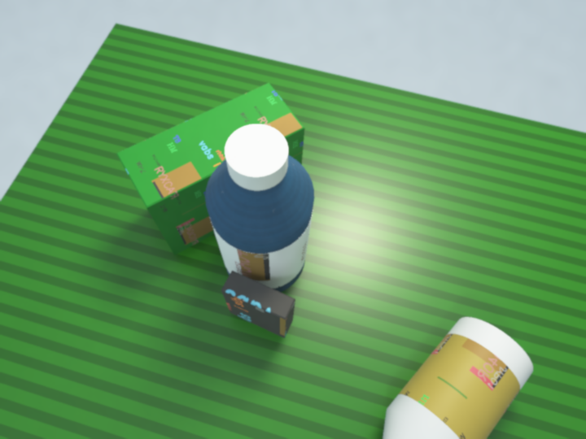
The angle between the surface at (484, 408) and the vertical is 66 degrees.
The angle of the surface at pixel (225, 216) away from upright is 32 degrees.
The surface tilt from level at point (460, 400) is 6 degrees.
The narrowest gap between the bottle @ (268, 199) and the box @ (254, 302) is 5 mm.
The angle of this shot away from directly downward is 26 degrees.
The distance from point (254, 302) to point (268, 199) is 73 mm.
